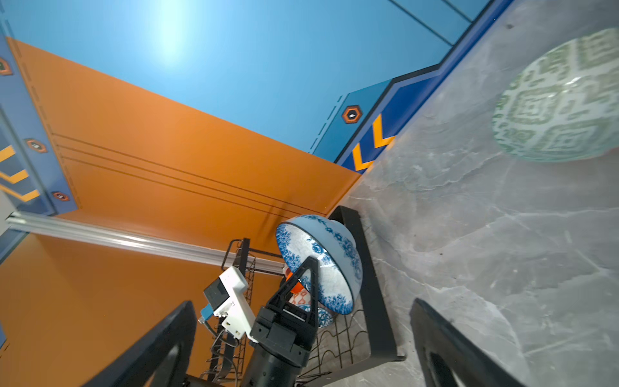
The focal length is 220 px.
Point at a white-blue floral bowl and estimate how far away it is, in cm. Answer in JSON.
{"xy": [310, 235], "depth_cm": 20.6}
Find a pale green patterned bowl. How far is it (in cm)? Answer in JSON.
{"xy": [555, 118], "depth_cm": 24.3}
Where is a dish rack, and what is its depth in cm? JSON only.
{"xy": [338, 350], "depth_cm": 48.6}
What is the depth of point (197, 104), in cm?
47.7
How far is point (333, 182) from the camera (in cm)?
64.9
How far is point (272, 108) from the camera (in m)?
0.484
